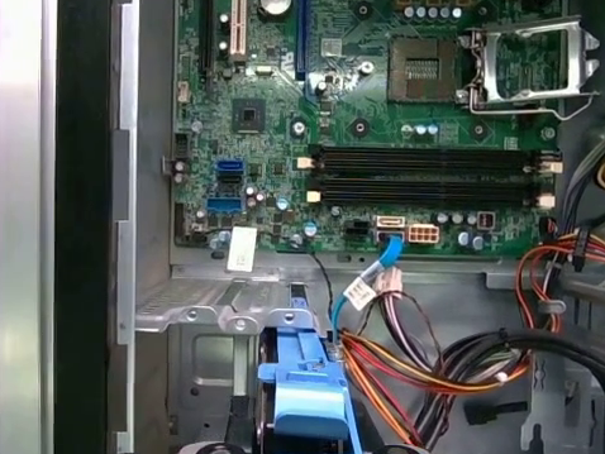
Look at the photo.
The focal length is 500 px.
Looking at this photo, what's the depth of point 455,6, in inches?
12.7 inches
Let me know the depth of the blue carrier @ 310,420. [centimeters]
11.3 centimeters
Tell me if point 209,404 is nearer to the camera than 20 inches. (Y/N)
Y
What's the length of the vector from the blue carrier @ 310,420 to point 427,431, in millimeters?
194 millimeters
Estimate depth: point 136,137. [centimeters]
17.3 centimeters
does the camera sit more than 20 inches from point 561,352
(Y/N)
N
